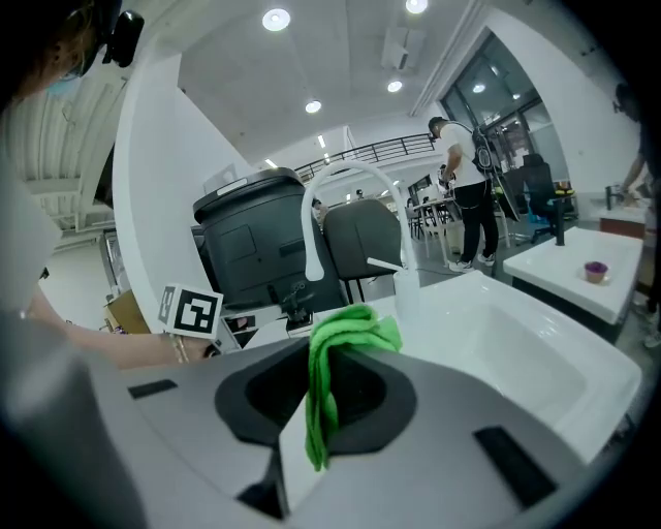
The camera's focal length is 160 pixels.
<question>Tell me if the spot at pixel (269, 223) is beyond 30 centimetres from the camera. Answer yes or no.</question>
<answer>Yes</answer>
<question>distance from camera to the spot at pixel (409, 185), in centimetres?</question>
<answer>I'd say 492.9 centimetres.</answer>
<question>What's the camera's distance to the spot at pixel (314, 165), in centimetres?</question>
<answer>Somewhere near 487.4 centimetres.</answer>
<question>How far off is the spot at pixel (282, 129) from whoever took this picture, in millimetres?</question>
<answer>Close to 3809 millimetres.</answer>
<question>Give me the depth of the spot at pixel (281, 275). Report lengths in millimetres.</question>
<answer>The camera is 622 millimetres from the spot at pixel (281, 275).</answer>
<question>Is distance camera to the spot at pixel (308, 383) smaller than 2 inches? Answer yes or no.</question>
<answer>No</answer>
